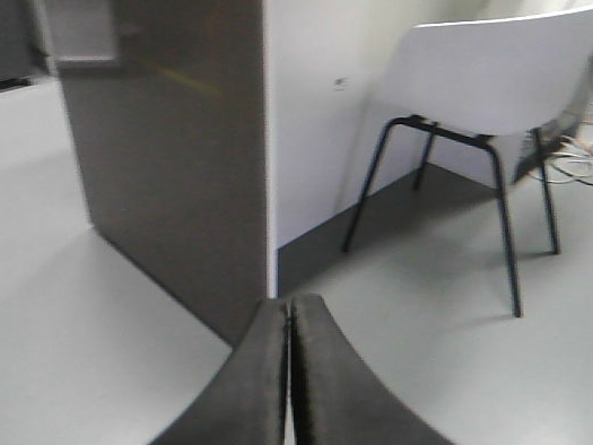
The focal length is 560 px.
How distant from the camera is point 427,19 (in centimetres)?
169.3

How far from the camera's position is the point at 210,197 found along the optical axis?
3.826ft

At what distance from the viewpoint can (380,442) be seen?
0.069m

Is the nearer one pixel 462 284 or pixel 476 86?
pixel 476 86

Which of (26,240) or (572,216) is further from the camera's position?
(572,216)

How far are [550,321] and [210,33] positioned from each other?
3.660 feet

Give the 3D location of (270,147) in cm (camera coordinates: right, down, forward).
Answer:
(-4.6, -13.3, 98.3)

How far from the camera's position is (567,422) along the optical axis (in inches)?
48.28

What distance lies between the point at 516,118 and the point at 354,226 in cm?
57.0

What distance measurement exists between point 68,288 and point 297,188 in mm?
678

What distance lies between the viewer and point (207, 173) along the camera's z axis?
1.141 meters

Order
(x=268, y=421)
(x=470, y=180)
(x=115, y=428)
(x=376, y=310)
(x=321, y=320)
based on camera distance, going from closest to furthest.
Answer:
1. (x=268, y=421)
2. (x=321, y=320)
3. (x=115, y=428)
4. (x=376, y=310)
5. (x=470, y=180)

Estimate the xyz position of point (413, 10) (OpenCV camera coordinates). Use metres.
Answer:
(0.344, -0.622, 1.622)

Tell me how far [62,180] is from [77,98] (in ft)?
1.969

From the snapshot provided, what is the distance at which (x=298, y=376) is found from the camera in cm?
10.2

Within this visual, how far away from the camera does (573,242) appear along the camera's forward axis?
1768mm

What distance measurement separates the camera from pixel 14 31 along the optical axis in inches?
99.43

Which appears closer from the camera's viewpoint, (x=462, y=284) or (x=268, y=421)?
(x=268, y=421)

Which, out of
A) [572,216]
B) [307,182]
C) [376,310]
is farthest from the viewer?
[572,216]

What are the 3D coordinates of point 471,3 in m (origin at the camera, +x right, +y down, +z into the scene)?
(0.569, -0.713, 1.806)

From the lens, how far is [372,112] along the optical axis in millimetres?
1720

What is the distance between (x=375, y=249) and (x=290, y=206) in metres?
0.295

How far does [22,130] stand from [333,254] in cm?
143.6
